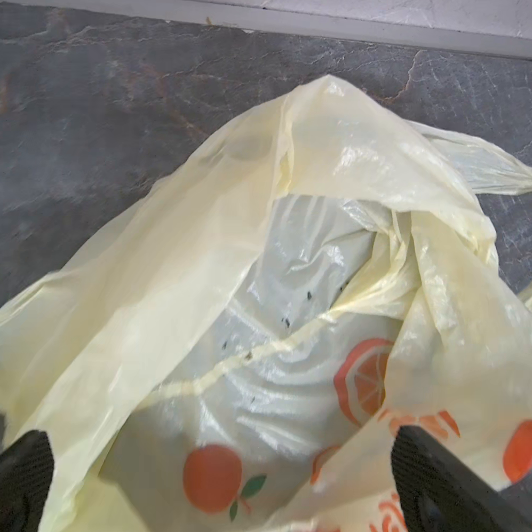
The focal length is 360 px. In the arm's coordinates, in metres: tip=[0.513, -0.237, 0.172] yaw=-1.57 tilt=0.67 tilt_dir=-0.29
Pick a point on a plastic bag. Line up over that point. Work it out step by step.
Plastic bag: pixel (286, 310)
Spot straight below the gripper: (169, 369)
Offset right in the picture: about 0.086 m
Offset up in the picture: about 0.037 m
Picture right, in the arm's axes = (cos(yaw), sin(yaw)) = (cos(-1.57), sin(-1.57)) = (0.001, -1.000)
Picture up, in the arm's axes = (-sin(yaw), cos(yaw)) = (1.000, 0.001)
Move = offset right * picture right + offset up * picture up = 0.086 * (0.001, -1.000) + 0.037 * (1.000, 0.001) = (0.037, -0.086) m
Goal = tip + move = (0.513, -0.237) + (0.037, -0.086) = (0.550, -0.323) m
Length of the move = sqrt(0.037^2 + (-0.086)^2) = 0.094 m
Lined up before the move (within 0.02 m)? 0.094 >= 0.02, so no
